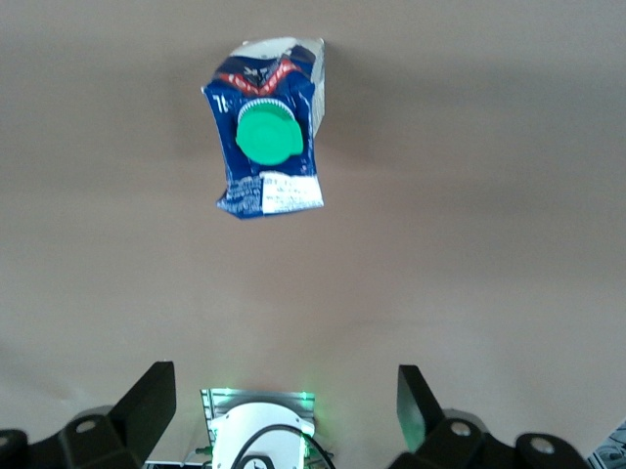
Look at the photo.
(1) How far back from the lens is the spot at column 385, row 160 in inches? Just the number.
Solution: 16.1
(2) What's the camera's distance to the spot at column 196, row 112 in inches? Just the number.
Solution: 15.0
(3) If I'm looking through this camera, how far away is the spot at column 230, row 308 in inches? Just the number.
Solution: 21.0
